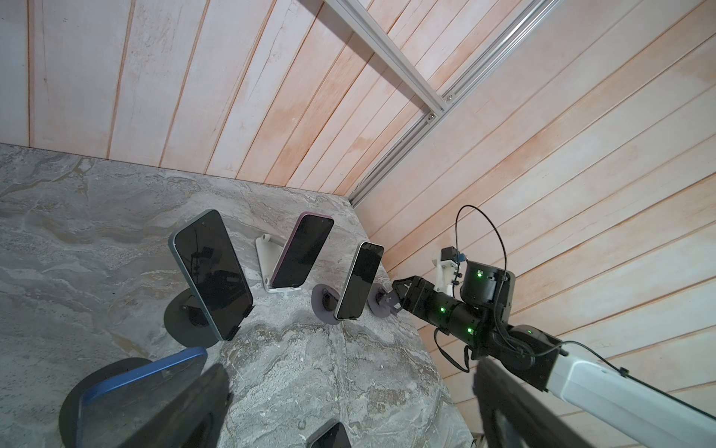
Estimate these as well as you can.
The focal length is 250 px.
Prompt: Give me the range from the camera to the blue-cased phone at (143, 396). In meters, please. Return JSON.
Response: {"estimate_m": 0.178}

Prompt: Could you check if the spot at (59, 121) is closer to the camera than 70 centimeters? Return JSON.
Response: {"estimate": true}

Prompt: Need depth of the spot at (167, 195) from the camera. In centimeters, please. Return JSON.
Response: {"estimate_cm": 42.7}

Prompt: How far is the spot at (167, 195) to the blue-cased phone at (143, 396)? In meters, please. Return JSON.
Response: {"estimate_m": 0.341}

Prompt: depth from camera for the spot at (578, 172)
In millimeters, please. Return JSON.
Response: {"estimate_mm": 547}

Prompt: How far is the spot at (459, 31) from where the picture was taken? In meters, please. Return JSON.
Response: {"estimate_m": 0.549}

